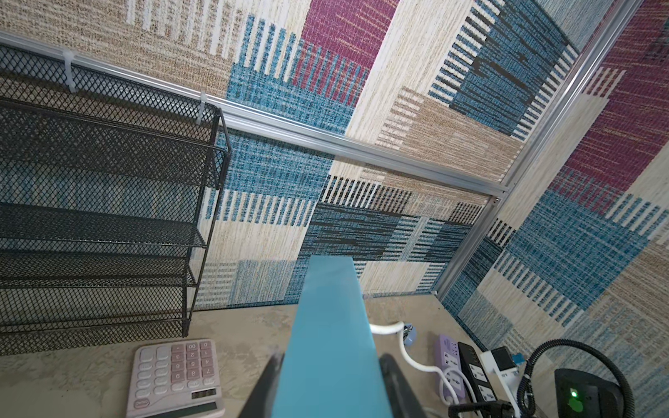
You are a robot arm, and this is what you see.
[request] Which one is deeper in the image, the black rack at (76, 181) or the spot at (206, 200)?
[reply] The spot at (206, 200) is deeper.
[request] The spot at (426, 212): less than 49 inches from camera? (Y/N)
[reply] Y
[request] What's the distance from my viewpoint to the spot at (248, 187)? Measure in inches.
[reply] I'd say 18.5 inches.
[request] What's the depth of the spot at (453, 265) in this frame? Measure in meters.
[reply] 0.913 meters.
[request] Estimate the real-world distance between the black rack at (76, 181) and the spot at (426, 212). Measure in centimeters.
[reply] Estimated: 67.7 centimeters.
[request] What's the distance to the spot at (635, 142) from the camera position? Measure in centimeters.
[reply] 61.2 centimeters from the camera.
